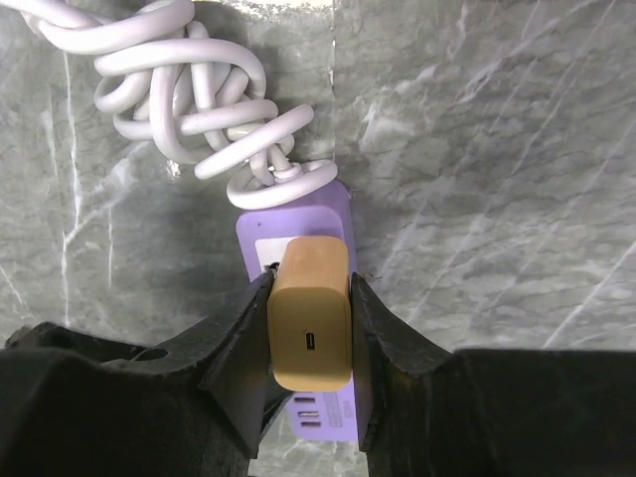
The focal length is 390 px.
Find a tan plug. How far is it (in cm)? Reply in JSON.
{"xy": [310, 328], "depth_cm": 13.0}
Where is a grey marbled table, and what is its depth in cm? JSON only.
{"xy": [497, 149], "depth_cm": 17.8}
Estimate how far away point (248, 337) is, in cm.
10.7
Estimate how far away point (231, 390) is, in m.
0.090
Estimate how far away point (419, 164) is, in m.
0.186
